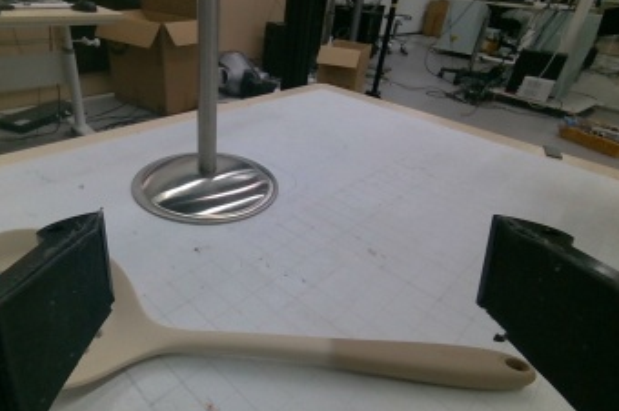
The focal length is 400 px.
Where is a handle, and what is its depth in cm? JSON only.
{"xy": [437, 364], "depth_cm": 22.5}
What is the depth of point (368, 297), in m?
0.288
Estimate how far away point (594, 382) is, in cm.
6.4
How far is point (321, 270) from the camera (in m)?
0.310
